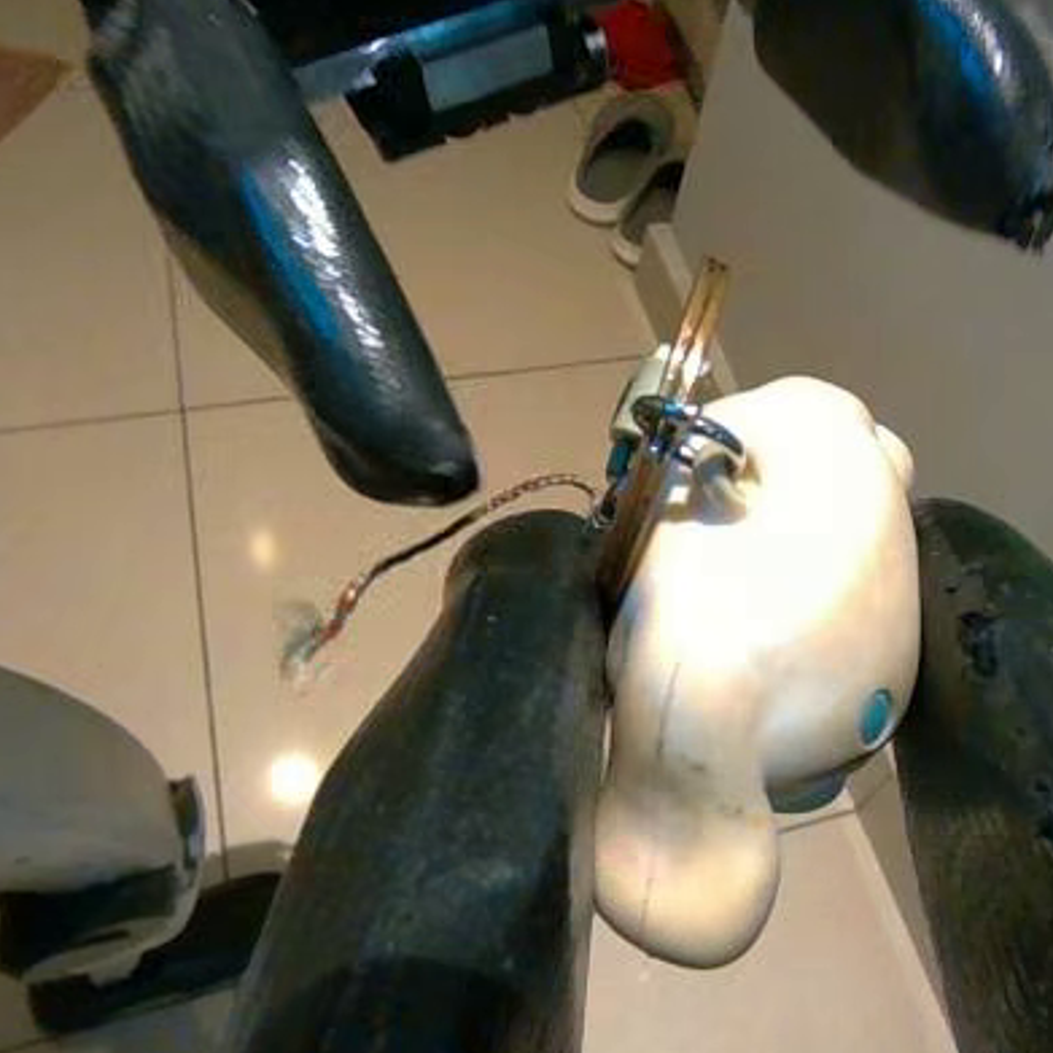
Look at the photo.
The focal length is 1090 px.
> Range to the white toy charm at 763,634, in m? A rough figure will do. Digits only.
0.08
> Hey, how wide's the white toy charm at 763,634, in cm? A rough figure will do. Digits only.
2
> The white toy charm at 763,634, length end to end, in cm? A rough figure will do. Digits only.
5
